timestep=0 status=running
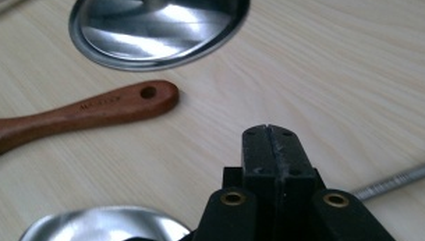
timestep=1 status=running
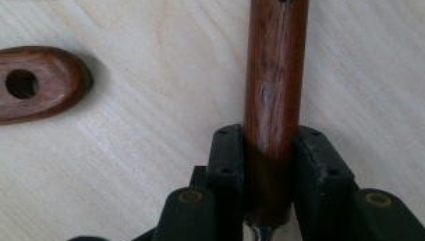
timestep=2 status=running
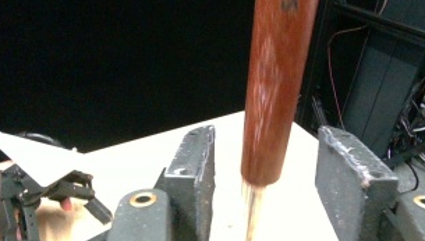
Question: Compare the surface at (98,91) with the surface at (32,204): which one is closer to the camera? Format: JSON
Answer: {"answer": "surface at (32,204)"}

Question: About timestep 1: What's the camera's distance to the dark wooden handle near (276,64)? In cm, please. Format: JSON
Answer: {"answer_cm": 7.7}

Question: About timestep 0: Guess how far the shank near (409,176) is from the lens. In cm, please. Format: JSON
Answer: {"answer_cm": 14.7}

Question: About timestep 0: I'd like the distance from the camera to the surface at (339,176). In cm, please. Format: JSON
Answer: {"answer_cm": 15.7}

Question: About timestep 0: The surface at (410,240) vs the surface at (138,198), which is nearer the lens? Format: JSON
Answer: {"answer": "surface at (410,240)"}

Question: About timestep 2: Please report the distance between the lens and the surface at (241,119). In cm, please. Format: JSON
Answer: {"answer_cm": 67.5}

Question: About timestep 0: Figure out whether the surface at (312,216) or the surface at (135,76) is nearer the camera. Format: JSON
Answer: {"answer": "surface at (312,216)"}

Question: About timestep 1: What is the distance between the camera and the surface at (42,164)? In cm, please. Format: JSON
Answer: {"answer_cm": 11.6}

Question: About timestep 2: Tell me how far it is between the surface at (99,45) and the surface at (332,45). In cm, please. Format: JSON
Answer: {"answer_cm": 105.4}

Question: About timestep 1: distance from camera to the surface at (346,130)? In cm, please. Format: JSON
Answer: {"answer_cm": 10.7}

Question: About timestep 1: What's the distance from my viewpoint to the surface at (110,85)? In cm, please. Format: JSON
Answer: {"answer_cm": 11.2}

